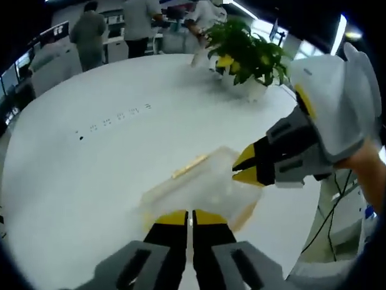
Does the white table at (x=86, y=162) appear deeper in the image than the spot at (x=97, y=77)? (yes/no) No.
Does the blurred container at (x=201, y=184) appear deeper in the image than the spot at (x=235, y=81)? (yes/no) No.
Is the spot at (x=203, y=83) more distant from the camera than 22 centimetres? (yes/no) Yes.
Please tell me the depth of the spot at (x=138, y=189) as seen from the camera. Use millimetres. ~212 millimetres.
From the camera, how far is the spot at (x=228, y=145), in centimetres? ~32.4 centimetres.
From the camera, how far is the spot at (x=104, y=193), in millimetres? ~188 millimetres.
